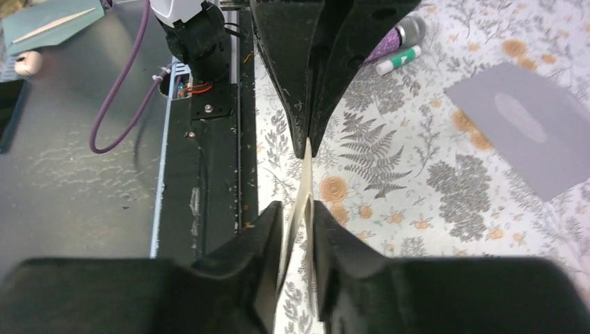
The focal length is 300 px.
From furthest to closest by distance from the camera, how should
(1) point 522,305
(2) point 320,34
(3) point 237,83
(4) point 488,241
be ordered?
(3) point 237,83 > (4) point 488,241 > (2) point 320,34 > (1) point 522,305

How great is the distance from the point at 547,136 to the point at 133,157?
0.658 metres

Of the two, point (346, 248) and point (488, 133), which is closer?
point (346, 248)

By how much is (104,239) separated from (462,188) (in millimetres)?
535

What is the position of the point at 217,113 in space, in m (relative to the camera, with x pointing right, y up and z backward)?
(-0.139, 0.099, -0.518)

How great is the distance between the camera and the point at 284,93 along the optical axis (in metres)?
0.141

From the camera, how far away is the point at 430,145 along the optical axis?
46.3cm

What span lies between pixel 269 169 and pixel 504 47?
46.3cm

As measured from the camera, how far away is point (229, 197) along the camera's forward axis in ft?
1.513

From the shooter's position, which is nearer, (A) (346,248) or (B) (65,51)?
(A) (346,248)

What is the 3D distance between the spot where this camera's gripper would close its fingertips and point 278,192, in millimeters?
309

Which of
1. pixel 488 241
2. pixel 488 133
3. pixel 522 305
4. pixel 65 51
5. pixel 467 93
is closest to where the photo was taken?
pixel 522 305

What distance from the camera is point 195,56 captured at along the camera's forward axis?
1.533 feet

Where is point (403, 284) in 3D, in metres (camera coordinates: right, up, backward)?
(0.011, -0.012, -0.032)

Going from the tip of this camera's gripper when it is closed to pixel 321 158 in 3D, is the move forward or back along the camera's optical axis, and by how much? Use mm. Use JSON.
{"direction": "forward", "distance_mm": 324}

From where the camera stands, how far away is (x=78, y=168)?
0.509 metres

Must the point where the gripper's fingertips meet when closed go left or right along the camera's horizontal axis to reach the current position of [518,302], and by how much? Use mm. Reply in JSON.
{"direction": "right", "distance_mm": 23}

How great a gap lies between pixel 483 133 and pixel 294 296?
0.372 m

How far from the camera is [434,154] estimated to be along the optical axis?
1.495 feet

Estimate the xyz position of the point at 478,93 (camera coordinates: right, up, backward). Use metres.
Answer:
(0.297, 0.126, -0.491)

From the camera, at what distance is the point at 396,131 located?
47.8 centimetres

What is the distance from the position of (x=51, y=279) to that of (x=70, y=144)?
62.9 cm

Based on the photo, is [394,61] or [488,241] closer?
[488,241]

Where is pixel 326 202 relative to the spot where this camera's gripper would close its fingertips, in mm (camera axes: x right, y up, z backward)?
(43, -29, -293)

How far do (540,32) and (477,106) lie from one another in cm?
20.8

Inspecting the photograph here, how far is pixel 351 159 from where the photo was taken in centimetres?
46.6

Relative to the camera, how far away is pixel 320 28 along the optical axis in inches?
4.34
